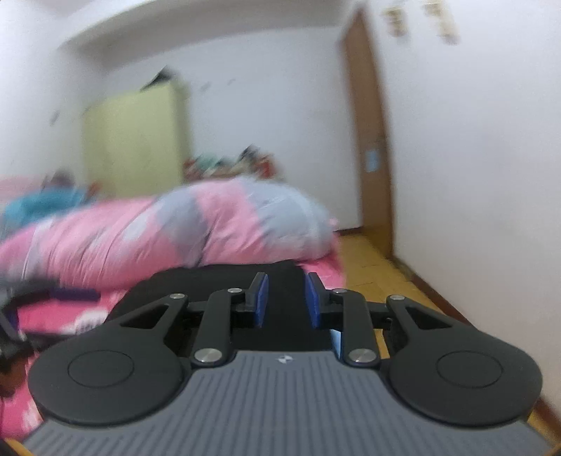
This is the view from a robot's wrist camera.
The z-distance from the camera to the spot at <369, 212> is 221.4 cm.
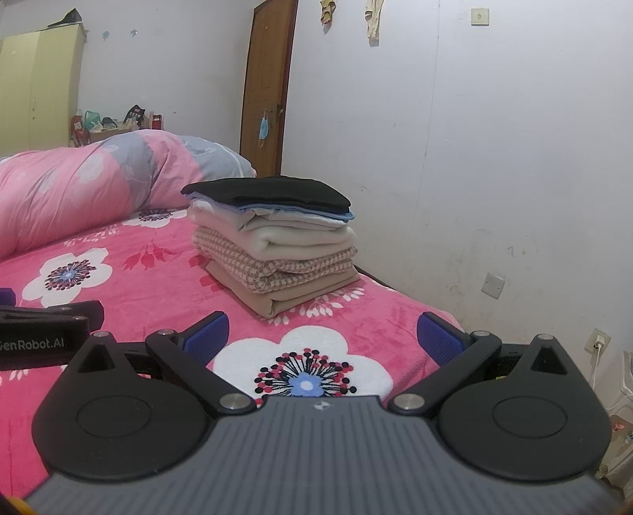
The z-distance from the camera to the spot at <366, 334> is 44.7 cm.
